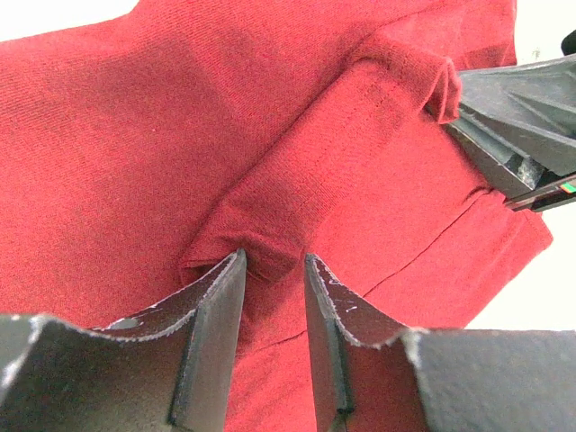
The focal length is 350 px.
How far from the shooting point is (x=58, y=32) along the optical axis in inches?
4.20

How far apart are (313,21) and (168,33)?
0.063 metres

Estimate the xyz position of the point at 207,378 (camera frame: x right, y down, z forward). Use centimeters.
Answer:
(-2.0, 4.1, 9.0)

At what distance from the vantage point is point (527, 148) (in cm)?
17.6

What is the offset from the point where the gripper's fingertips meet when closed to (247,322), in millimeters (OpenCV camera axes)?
(-11, 28, 4)

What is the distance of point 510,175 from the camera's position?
192 millimetres

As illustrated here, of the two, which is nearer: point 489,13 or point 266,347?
point 266,347

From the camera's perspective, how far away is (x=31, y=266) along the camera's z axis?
11.5 centimetres

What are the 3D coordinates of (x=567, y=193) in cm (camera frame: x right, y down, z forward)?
(15.1, -1.3, 18.7)

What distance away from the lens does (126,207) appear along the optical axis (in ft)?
0.411

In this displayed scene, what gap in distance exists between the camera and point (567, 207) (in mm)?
323

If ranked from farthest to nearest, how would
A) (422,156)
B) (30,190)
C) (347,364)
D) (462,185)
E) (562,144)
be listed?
(462,185) > (422,156) > (562,144) > (30,190) > (347,364)

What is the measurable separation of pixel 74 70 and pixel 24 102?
17 millimetres

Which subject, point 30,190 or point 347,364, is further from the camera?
point 30,190

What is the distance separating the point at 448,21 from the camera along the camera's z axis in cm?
18.5

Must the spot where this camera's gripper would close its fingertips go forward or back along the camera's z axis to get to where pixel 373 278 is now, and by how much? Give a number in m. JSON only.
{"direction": "forward", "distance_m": 0.054}

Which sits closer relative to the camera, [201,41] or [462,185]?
[201,41]

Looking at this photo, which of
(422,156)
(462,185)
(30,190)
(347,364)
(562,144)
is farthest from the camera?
(462,185)

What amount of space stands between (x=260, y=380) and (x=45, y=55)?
0.154 meters

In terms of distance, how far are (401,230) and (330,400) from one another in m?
0.152

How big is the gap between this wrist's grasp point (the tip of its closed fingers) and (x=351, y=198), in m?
0.055

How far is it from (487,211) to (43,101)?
261mm

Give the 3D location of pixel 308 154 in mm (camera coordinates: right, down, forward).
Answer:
(9, -27, 147)

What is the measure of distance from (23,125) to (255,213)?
0.081 metres

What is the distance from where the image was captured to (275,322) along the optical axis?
162 mm

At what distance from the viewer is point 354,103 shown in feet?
0.500

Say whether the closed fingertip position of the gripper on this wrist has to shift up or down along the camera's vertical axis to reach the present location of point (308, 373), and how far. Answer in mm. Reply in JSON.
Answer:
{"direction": "down", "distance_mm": 64}
